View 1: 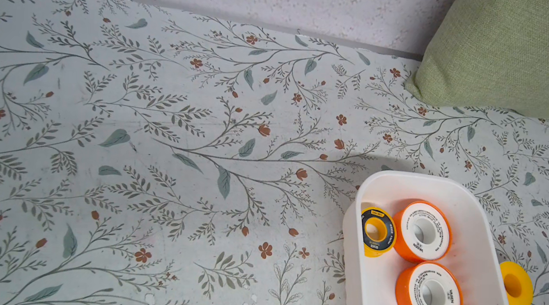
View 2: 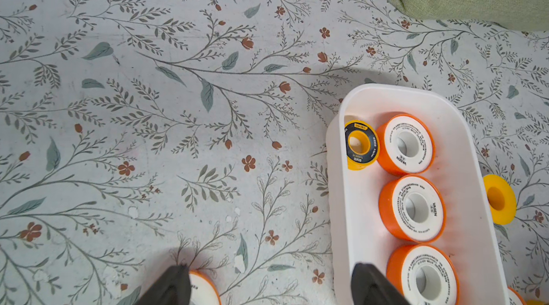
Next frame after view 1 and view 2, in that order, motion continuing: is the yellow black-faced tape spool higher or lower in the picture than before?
higher
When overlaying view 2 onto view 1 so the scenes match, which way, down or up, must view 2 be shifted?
down
